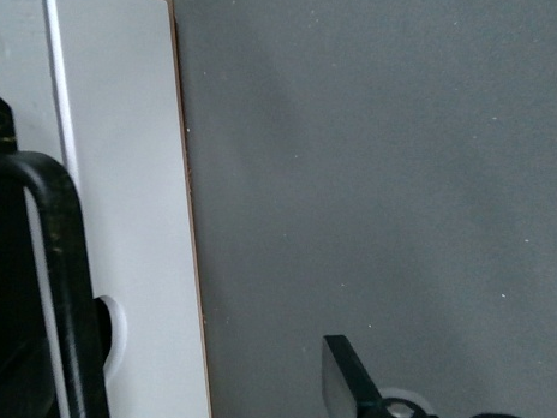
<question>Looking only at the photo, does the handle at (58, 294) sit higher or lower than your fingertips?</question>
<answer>higher</answer>
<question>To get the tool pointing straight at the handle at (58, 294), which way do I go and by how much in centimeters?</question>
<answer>3.8cm to the left, 3.3cm up</answer>
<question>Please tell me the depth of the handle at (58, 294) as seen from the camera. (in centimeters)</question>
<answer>14.0cm</answer>
